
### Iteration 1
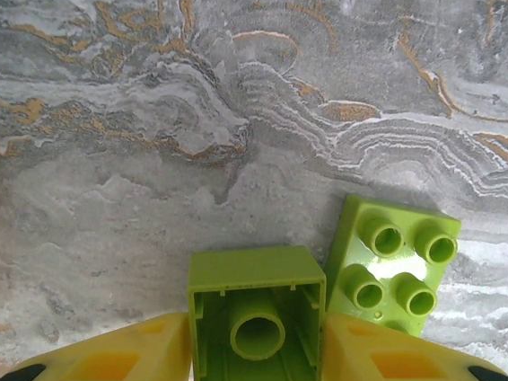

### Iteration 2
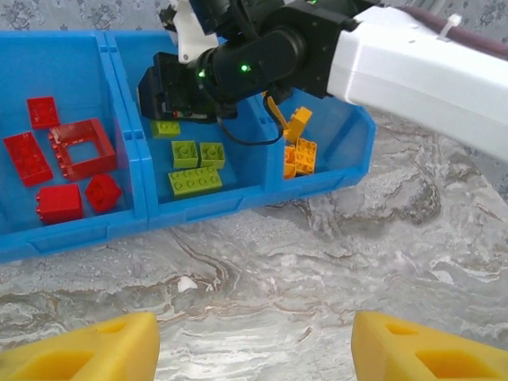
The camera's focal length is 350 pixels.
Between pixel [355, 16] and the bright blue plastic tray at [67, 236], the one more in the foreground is pixel [355, 16].
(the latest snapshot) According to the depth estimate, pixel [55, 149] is 426 millimeters from the camera.
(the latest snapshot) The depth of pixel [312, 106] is 557 millimeters.
